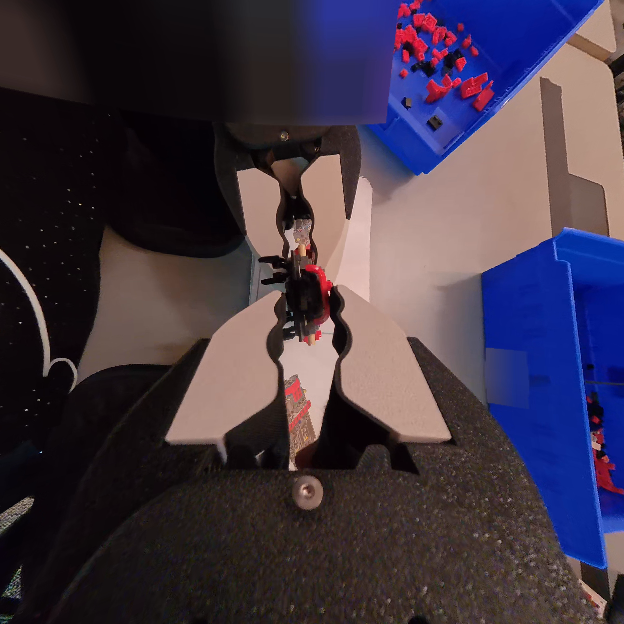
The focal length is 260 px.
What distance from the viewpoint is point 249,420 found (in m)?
0.066

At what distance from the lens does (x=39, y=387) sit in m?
0.171

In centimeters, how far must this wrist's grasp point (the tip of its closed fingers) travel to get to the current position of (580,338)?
44.8

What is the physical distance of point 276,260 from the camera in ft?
0.479

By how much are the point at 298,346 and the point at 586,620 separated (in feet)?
0.762

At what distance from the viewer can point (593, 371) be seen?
0.367 metres

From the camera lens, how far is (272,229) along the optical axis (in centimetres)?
17.0

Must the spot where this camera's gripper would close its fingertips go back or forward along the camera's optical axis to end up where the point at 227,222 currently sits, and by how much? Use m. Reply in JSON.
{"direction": "forward", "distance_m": 0.103}

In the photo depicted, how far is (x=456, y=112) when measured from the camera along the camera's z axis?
1.186 ft

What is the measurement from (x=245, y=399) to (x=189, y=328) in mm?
194

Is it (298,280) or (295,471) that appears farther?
(298,280)

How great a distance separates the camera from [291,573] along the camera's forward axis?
0.040m

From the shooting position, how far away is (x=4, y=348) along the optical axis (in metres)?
0.143

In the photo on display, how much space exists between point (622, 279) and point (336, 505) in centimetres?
50.2

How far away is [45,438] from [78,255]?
0.135 metres

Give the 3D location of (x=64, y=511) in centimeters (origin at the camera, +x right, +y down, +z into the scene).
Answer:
(-17.4, 14.0, 18.4)

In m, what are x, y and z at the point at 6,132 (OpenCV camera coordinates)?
(-0.159, -0.094, 0.136)

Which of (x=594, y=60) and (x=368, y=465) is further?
(x=594, y=60)

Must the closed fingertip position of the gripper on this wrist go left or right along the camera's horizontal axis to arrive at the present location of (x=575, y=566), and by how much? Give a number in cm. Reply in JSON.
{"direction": "right", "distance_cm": 32.2}

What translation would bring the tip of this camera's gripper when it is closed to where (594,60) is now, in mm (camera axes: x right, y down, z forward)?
(534, -464, 350)

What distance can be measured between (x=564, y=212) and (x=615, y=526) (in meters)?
0.409

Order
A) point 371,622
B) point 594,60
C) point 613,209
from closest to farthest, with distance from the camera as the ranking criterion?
point 371,622, point 613,209, point 594,60

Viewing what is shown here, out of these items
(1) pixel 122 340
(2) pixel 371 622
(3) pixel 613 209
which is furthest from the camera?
(3) pixel 613 209

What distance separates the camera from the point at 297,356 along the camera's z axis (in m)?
0.262

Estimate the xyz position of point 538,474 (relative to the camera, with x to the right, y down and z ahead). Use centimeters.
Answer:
(21.6, 15.5, 24.9)

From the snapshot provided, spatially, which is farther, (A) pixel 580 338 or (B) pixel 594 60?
(B) pixel 594 60

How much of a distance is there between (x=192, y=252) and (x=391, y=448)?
0.239m
